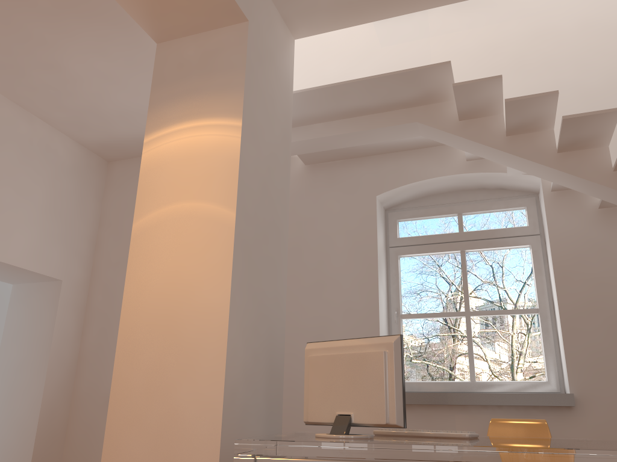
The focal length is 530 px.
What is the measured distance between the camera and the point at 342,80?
5080 millimetres

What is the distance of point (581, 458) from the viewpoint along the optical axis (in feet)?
5.60

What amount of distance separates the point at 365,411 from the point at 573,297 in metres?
2.30

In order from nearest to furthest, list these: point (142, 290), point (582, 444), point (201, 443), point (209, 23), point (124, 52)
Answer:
point (582, 444)
point (201, 443)
point (142, 290)
point (209, 23)
point (124, 52)

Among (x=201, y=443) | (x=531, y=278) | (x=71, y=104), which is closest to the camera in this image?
(x=201, y=443)

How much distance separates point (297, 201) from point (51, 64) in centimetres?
227

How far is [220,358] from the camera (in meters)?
2.48

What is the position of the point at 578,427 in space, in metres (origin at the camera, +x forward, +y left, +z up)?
(3.55, -1.79, -1.31)

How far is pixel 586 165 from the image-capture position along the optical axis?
341 cm

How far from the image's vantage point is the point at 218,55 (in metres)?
3.09

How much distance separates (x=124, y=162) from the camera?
5716mm

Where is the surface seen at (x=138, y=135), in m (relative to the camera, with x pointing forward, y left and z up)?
(5.23, 1.67, 0.93)

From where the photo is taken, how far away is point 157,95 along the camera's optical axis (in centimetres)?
316

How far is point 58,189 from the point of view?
200 inches

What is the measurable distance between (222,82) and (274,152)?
52 centimetres

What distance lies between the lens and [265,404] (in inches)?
111

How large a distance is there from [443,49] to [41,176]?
385 centimetres

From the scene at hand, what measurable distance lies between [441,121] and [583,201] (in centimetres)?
124

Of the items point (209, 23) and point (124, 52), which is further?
point (124, 52)

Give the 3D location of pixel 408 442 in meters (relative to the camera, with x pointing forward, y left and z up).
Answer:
(1.93, -0.36, -0.76)

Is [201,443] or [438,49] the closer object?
[201,443]

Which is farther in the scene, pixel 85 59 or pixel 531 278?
pixel 531 278

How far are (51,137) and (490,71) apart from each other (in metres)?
4.06
